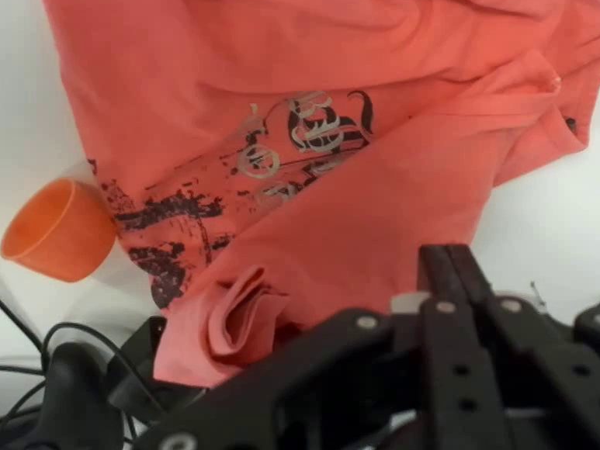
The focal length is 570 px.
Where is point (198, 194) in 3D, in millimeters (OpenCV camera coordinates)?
(-62, -19, 351)

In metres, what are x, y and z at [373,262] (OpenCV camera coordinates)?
(0.047, 0.024, 0.358)

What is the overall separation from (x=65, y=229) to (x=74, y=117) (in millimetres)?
69

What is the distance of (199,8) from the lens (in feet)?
0.933

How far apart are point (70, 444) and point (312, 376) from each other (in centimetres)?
37.2

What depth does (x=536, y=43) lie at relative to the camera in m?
0.333

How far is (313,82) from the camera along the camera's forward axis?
1.044ft

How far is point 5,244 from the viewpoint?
13.56 inches

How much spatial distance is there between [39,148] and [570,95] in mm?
333

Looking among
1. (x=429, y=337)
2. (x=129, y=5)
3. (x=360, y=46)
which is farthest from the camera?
(x=360, y=46)

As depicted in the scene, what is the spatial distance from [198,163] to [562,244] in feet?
0.924

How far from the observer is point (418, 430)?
3.64 inches

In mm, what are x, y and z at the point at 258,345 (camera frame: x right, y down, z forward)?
(-22, 65, 309)

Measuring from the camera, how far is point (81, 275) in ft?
1.137

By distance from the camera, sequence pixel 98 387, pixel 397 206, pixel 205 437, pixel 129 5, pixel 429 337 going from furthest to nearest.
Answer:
1. pixel 98 387
2. pixel 397 206
3. pixel 129 5
4. pixel 429 337
5. pixel 205 437

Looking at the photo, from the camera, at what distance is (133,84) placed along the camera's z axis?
0.304 metres

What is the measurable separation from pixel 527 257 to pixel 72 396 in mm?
344

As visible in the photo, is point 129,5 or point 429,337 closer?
point 429,337

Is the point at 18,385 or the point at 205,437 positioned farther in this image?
the point at 18,385

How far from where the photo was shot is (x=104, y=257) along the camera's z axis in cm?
35.1

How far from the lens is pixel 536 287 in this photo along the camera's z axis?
17.66 inches

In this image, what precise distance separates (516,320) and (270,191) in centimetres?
25.5

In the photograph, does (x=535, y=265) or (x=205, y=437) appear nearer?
(x=205, y=437)
